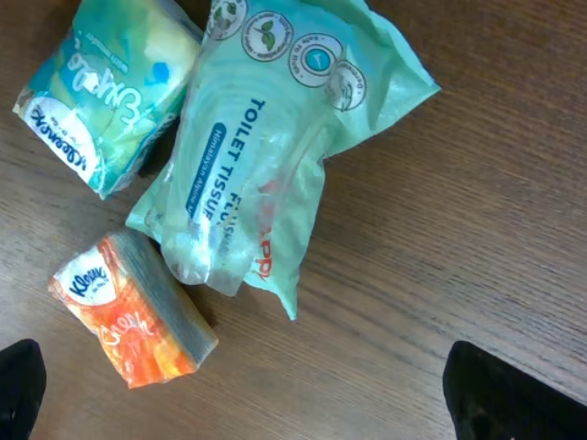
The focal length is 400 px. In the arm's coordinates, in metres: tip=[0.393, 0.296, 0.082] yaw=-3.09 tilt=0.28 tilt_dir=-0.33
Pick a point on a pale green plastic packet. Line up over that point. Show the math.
Pale green plastic packet: at (311, 77)
Spot straight below the gripper: (276, 272)
Gap right in the picture ≈ 0.009 m
Gap up in the picture ≈ 0.066 m
Picture right, in the arm's axes = (cos(yaw), sin(yaw)) = (cos(-3.09), sin(-3.09)) = (-0.999, -0.052)
Picture up, in the arm's axes = (-sin(yaw), cos(yaw)) = (0.052, -0.999)
Move = gap right * picture right + gap up * picture up = 0.009 * (-0.999, -0.052) + 0.066 * (0.052, -0.999) = (-0.006, -0.066) m
Target = tip + move = (0.393, 0.296) + (-0.006, -0.066) = (0.387, 0.230) m
Length of the move = sqrt((-0.006)^2 + (-0.066)^2) = 0.066 m
Lined up already (within 0.02 m)? 0.066 >= 0.02, so no
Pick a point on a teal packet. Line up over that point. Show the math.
Teal packet: at (99, 102)
Spot straight below the gripper: (276, 272)
Gap right in the picture ≈ -0.067 m
Gap up in the picture ≈ 0.058 m
Picture right, in the arm's axes = (cos(yaw), sin(yaw)) = (cos(-3.09), sin(-3.09)) = (-0.999, -0.052)
Picture up, in the arm's axes = (-sin(yaw), cos(yaw)) = (0.052, -0.999)
Move = gap right * picture right + gap up * picture up = -0.067 * (-0.999, -0.052) + 0.058 * (0.052, -0.999) = (0.070, -0.054) m
Target = tip + move = (0.393, 0.296) + (0.070, -0.054) = (0.463, 0.242) m
Length of the move = sqrt(0.070^2 + (-0.054)^2) = 0.088 m
Lined up already (within 0.02 m)? 0.088 >= 0.02, so no
